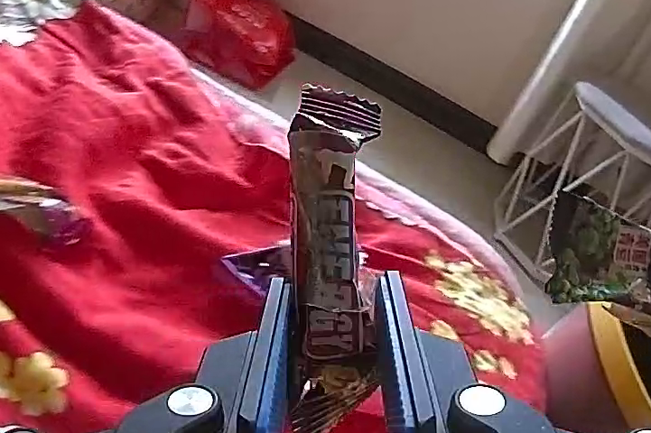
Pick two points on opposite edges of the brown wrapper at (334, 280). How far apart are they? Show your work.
Physical size ≈ 7.3 cm
Edges: (334, 91), (334, 424)
Apparent size = 424 - 91 = 333 px
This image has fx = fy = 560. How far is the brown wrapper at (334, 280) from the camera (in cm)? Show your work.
Distance = focal length × physical size / apparent size = 560 × 7.3 / 333 = 12.3 cm
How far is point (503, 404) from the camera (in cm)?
7.6
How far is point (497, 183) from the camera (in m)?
1.516
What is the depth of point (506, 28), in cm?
143.7
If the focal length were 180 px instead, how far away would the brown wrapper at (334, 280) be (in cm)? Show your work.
Distance = focal length × physical size / apparent size = 180 × 7.3 / 333 = 3.9 cm
